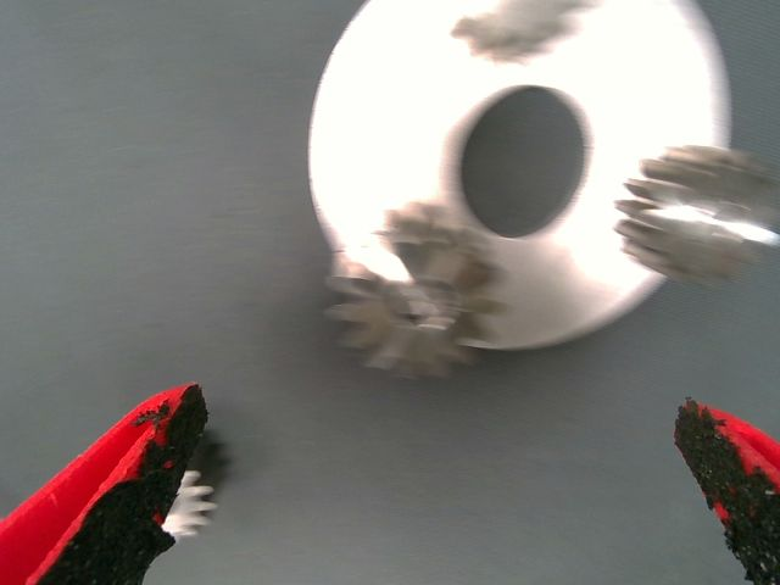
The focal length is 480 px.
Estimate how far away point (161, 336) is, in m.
0.18
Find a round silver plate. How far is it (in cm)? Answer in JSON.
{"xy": [638, 72], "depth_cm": 15.7}
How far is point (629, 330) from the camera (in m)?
0.20
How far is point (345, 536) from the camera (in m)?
0.23
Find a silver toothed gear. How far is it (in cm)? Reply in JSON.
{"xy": [700, 212], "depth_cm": 14.9}
